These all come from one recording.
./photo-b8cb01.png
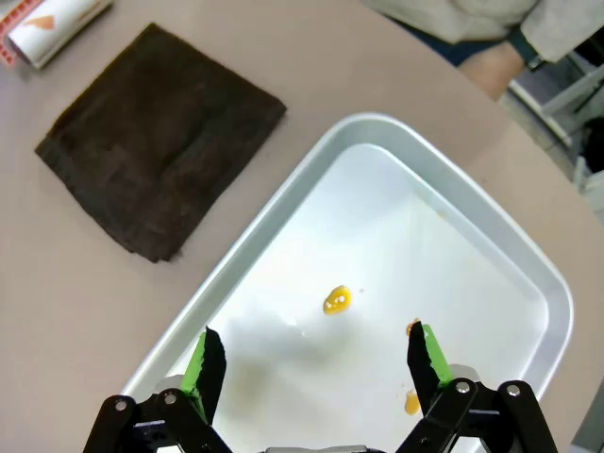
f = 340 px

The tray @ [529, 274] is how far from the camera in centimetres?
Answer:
about 27.7 cm
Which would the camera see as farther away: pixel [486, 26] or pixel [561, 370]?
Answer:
pixel [486, 26]
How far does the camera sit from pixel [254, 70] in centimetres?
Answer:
about 27.8 cm
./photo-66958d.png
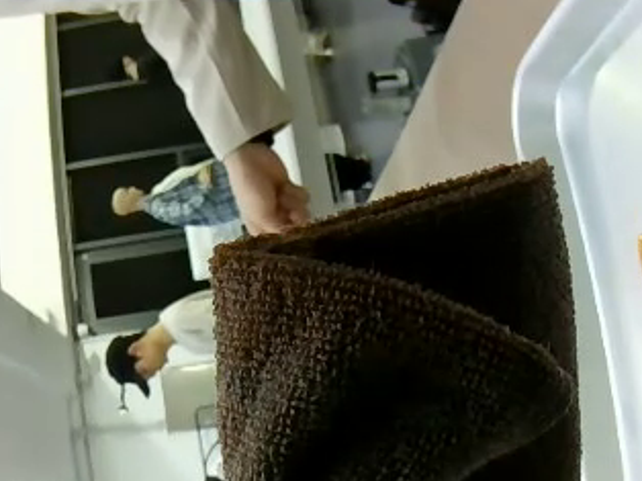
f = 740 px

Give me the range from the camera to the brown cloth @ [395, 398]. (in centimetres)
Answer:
about 11.7 cm
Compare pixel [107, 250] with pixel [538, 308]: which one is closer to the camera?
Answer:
pixel [538, 308]
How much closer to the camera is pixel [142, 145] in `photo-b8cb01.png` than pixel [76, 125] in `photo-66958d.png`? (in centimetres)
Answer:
555.4 cm
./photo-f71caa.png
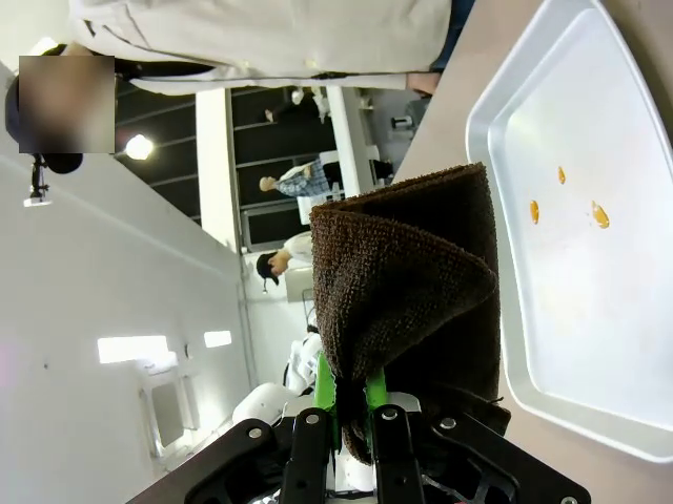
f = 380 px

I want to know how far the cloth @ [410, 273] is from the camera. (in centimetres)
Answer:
about 11.6 cm
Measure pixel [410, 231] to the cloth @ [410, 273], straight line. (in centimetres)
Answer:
about 1.3 cm
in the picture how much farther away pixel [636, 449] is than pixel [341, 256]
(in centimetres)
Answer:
about 7.1 cm
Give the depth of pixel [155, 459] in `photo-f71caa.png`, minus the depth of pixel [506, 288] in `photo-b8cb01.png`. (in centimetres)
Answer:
208.7 cm
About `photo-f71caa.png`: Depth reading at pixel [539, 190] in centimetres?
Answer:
about 35.4 cm
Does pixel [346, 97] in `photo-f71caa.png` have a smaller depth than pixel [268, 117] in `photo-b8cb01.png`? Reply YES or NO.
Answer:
NO
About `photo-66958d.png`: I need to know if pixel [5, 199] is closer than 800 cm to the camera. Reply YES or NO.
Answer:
YES
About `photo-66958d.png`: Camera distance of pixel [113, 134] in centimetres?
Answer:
about 584.5 cm
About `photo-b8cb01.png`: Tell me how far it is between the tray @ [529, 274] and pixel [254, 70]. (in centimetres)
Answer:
about 31.6 cm
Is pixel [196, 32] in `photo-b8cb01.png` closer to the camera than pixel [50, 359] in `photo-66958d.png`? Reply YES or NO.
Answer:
YES
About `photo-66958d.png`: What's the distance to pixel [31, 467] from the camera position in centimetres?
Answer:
about 429.8 cm
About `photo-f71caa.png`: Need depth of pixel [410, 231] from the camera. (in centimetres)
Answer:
about 11.3 cm
